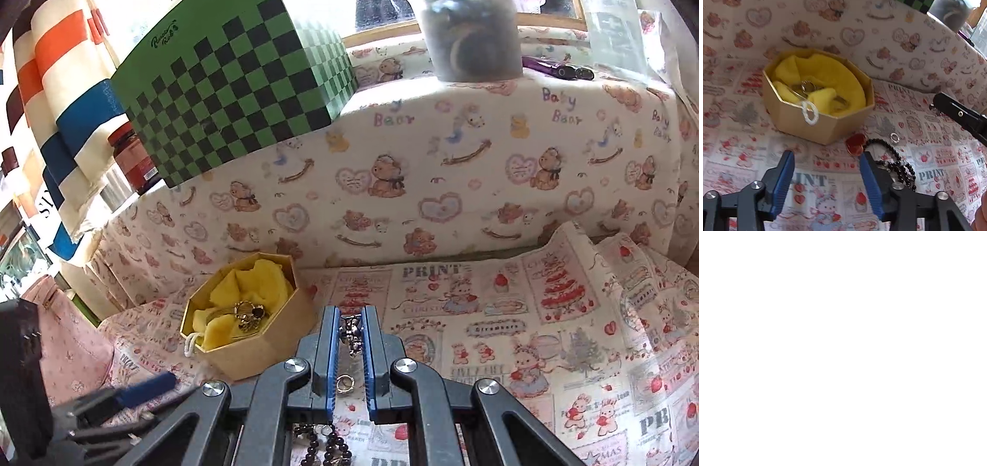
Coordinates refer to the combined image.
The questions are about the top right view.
Relative to the camera, the octagonal cardboard box at <827, 126> sits at a depth of 5.5 inches.
The z-distance from the camera to the surface at <706, 126> is 5.0 inches.
The distance of the surface at <895, 66> from the octagonal cardboard box at <827, 126> is about 7.6 inches.
The camera sees the surface at <853, 37> at a depth of 8.4 inches.
Relative to the camera, the surface at <941, 146> sits at a depth of 9.0 inches.
